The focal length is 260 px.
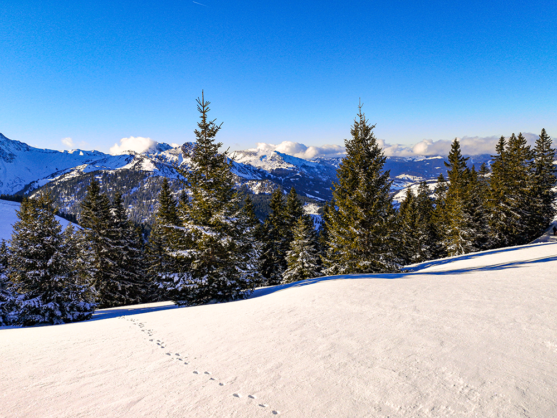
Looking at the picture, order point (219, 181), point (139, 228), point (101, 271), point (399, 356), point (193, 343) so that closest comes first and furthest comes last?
point (399, 356) < point (193, 343) < point (219, 181) < point (101, 271) < point (139, 228)

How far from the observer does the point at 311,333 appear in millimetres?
6156

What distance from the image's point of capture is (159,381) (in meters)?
4.38

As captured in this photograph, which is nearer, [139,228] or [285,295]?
[285,295]

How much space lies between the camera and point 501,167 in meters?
33.0

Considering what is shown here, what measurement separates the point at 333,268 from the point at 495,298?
12.4 metres

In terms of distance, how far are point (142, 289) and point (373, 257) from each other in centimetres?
2413

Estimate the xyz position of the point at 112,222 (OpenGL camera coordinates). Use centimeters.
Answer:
(-1681, -132, -2581)

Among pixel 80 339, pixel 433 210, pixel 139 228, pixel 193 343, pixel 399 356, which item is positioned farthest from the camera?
pixel 433 210

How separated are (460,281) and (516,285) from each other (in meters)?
1.65

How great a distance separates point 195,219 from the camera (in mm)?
15805

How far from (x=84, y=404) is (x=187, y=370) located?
1.56 meters

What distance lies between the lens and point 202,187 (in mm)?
15789

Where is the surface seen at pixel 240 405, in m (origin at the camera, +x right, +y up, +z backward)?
(-0.52, -2.67, -3.48)

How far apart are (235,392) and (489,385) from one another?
355cm

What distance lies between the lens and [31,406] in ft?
12.4

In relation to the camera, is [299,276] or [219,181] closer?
[219,181]

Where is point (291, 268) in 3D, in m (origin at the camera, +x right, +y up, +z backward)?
(1.39, -6.30, -27.12)

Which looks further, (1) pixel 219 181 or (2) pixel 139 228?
(2) pixel 139 228

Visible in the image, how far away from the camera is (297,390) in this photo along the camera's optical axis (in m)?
3.73

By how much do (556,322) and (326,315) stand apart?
498 cm

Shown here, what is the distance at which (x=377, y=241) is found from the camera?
18.0 m

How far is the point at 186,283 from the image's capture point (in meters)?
14.7
